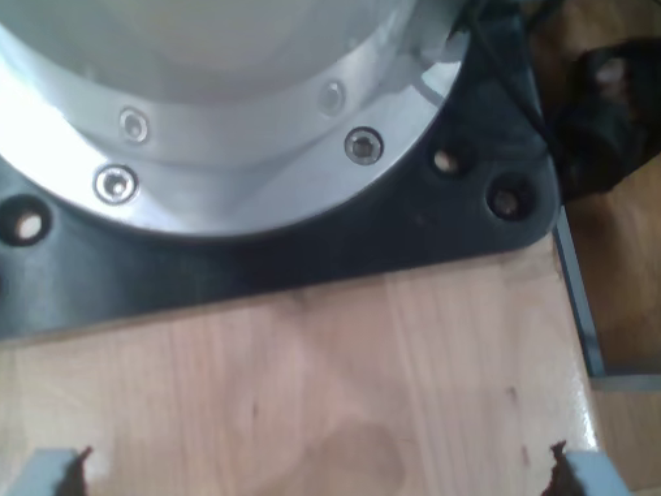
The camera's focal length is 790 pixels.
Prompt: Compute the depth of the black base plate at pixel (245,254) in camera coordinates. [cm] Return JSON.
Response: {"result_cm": 18.2}

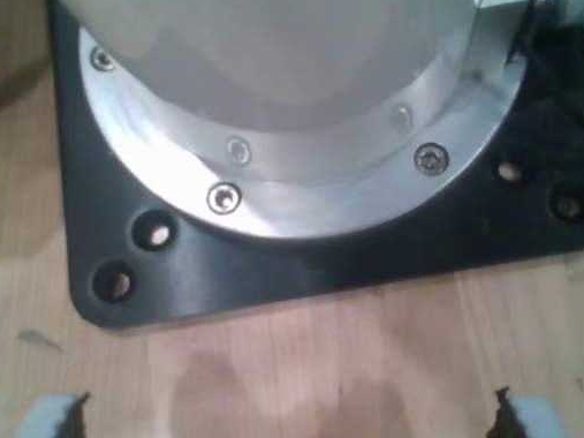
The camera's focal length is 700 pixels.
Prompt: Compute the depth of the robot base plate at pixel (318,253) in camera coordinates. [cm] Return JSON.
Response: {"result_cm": 18.8}

